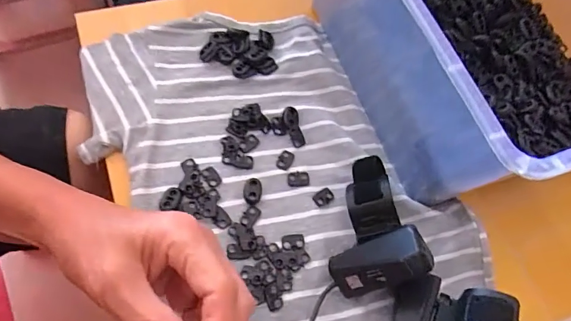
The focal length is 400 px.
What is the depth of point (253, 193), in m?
0.324
